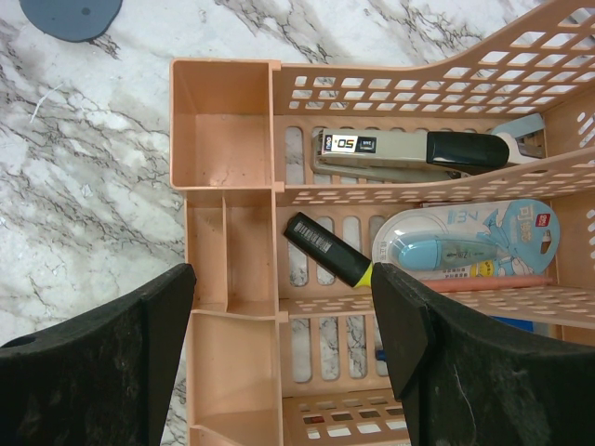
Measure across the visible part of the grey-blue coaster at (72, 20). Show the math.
Real span ≈ 6.5 cm
Edge pixels: (30, 20), (112, 20)
Apparent span = 112 − 30 = 82 px
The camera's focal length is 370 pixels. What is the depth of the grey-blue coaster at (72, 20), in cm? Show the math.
Depth = focal length × real span ÷ apparent span = 370 × 6.5 ÷ 82 = 29.3 cm
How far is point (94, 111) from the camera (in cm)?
30.4
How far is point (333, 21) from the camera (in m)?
0.34
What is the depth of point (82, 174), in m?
0.30
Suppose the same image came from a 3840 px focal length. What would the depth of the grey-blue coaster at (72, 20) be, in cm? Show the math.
Depth = focal length × real span ÷ apparent span = 3840 × 6.5 ÷ 82 = 304.4 cm
